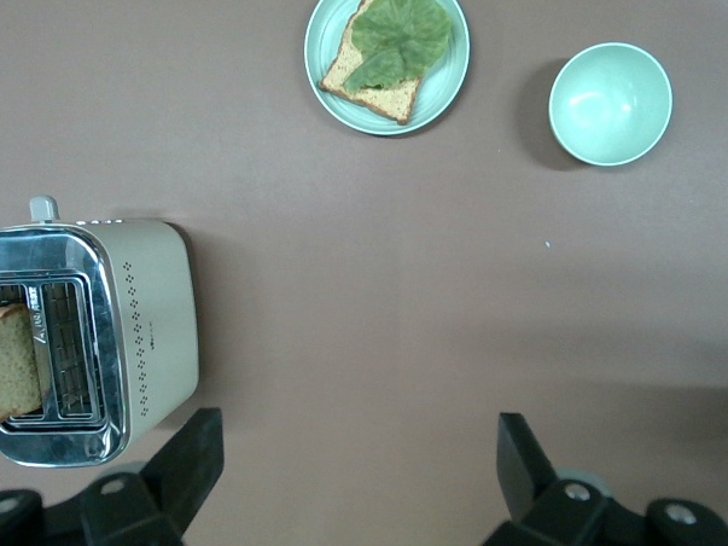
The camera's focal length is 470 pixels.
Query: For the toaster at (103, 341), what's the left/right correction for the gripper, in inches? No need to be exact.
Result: My estimate is 11 inches to the left.
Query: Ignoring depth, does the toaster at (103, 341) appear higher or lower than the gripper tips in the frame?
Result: In the frame, the toaster at (103, 341) appears higher than the gripper tips.
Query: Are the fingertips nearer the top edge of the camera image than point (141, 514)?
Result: Yes.
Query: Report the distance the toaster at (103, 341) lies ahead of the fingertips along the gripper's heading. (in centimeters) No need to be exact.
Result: I'd say 30 centimeters.
